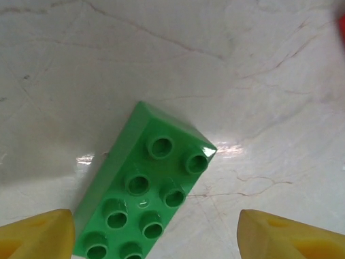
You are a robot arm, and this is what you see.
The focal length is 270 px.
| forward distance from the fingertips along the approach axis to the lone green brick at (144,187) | 0.9cm |
